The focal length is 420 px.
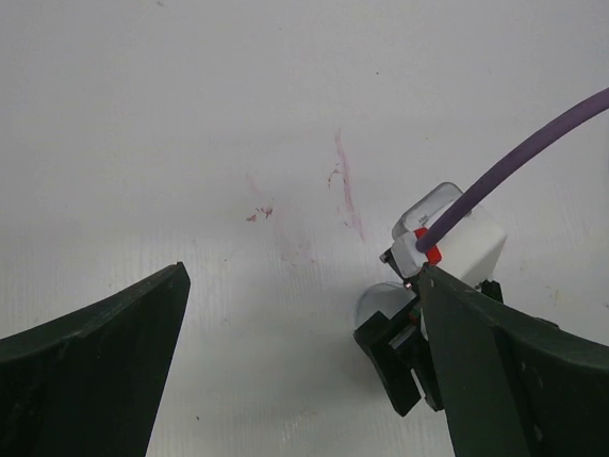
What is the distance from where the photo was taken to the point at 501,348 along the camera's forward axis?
0.269 feet

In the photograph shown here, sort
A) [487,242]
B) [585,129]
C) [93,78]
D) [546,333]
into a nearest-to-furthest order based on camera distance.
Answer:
[546,333], [487,242], [93,78], [585,129]

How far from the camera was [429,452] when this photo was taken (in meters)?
0.356

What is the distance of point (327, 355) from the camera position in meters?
0.361

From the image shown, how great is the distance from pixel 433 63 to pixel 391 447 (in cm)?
38.5

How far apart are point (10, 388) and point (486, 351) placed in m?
0.090

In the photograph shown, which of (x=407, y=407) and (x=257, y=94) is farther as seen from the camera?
(x=257, y=94)

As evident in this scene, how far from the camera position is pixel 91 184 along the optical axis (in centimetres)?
36.2

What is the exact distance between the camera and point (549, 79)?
46.8 cm

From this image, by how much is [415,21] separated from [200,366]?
0.416 metres

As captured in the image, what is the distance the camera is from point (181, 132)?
0.385 metres

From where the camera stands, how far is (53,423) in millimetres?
78

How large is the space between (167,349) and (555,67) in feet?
1.741

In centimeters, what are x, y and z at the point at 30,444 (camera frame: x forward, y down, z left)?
(7.3, 3.7, 4.7)

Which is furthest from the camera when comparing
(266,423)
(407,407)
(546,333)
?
(266,423)

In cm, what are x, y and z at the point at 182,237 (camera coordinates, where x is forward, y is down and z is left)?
(36.5, 0.7, 10.5)

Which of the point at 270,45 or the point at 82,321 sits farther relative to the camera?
the point at 270,45

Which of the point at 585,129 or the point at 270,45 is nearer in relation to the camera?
the point at 270,45

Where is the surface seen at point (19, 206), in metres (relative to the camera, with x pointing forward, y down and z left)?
(0.350, -0.019, 0.235)

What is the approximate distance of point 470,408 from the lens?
101 millimetres

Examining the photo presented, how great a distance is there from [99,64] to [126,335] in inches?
14.30

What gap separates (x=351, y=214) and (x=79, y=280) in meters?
0.240

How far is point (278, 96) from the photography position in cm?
40.8
